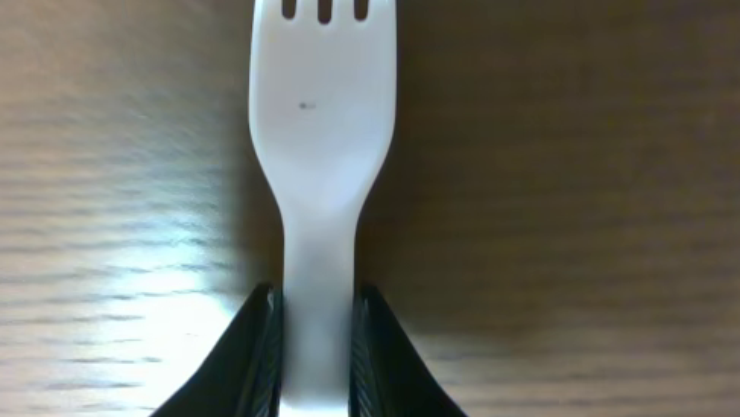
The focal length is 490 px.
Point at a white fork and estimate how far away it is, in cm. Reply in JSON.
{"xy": [324, 64], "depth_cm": 8.8}
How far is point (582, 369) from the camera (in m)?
0.10
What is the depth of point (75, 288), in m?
0.11
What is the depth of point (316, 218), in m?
0.09
